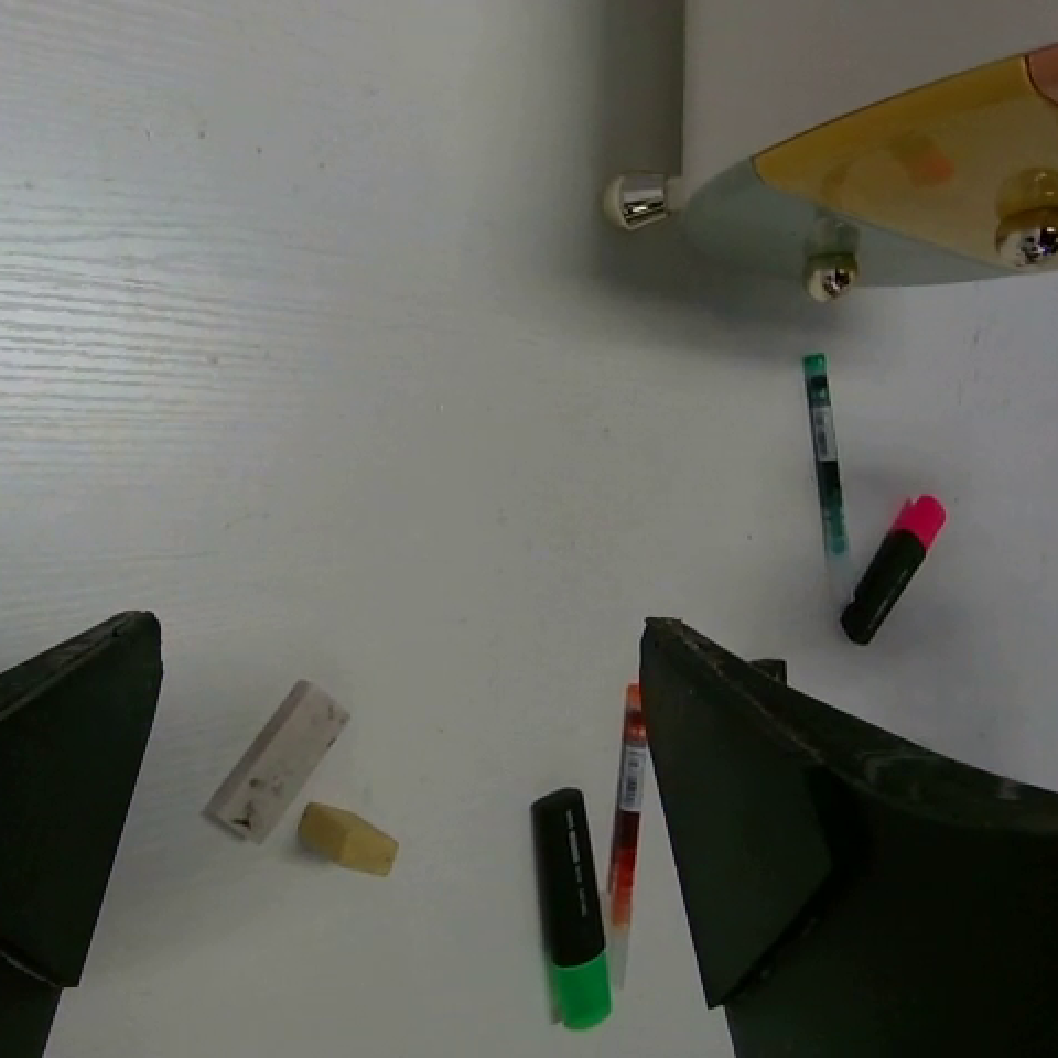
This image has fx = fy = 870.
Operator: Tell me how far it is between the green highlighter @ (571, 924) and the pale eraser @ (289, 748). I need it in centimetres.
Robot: roughly 16.2 cm
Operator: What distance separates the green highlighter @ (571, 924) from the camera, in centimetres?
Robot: roughly 37.2 cm
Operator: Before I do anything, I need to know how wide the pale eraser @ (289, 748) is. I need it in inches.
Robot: roughly 0.9 in
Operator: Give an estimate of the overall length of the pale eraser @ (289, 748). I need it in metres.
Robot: roughly 0.054 m
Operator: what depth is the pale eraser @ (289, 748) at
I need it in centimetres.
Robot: roughly 30.1 cm
